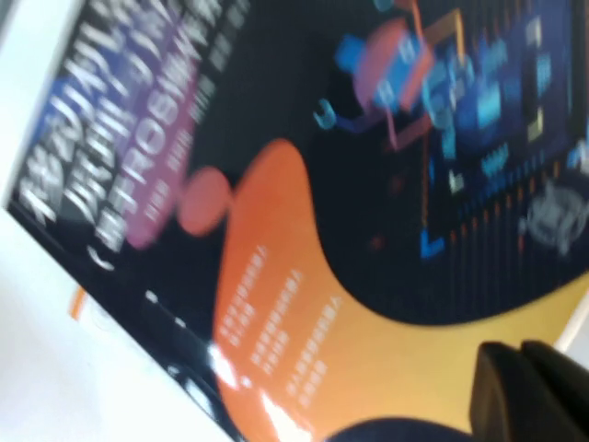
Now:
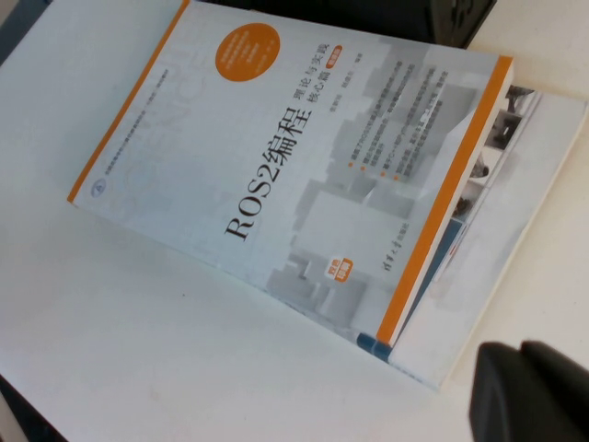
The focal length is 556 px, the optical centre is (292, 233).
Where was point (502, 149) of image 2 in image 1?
out of view
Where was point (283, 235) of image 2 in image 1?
out of view
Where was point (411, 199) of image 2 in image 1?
out of view
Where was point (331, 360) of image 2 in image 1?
out of view
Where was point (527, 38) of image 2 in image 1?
out of view
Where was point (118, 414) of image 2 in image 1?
out of view
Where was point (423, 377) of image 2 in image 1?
out of view
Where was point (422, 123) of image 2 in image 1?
out of view
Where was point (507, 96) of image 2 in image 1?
out of view
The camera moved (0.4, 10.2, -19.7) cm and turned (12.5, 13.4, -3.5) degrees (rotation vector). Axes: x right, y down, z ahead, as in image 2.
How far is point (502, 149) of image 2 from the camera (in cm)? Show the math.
In image 1: out of view, so can't triangulate
Estimated depth ≈ 33.8 cm
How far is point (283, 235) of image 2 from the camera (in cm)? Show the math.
In image 1: out of view, so can't triangulate
Estimated depth ≈ 34.7 cm
